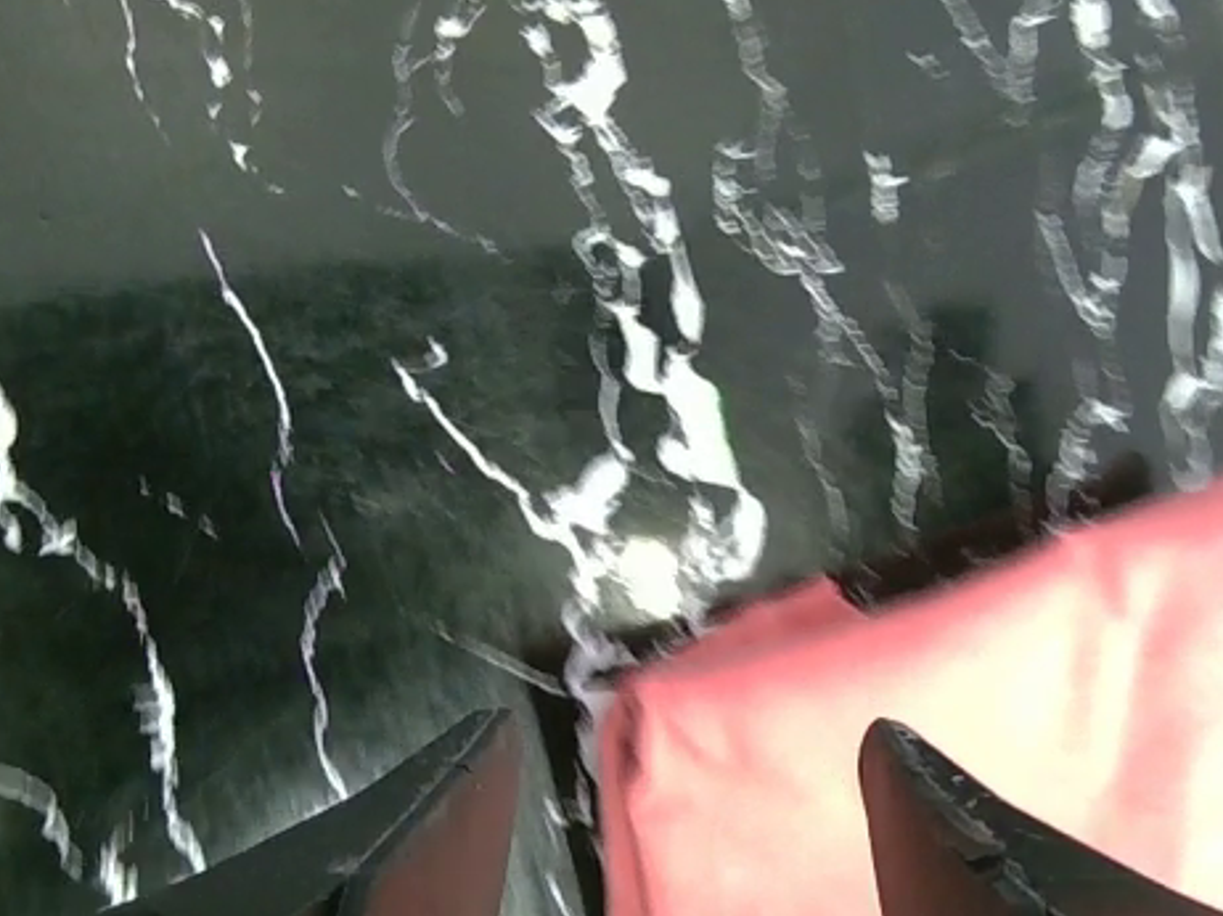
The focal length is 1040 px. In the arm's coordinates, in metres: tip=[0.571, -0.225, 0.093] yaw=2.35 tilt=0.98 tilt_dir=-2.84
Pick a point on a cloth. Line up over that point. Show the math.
Cloth: at (1131, 679)
Where the gripper would land: (496, 692)
Gap right in the picture ≈ 0.158 m
Gap up in the picture ≈ -0.002 m
Picture right, in the arm's axes = (cos(yaw), sin(yaw)) = (cos(2.35), sin(2.35)) = (-0.703, 0.711)
Picture up, in the arm's axes = (-sin(yaw), cos(yaw)) = (-0.711, -0.703)
Move = gap right · picture right + gap up · picture up = 0.158 · (-0.703, 0.711) + (-0.002) · (-0.711, -0.703) = (-0.110, 0.114) m
New position = tip + move = (0.571, -0.225) + (-0.110, 0.114) = (0.461, -0.111) m
Length of the move = √((-0.110)² + 0.114²) = 0.158 m
Already lined up (within 0.02 m)? 0.158 ≥ 0.02, so no
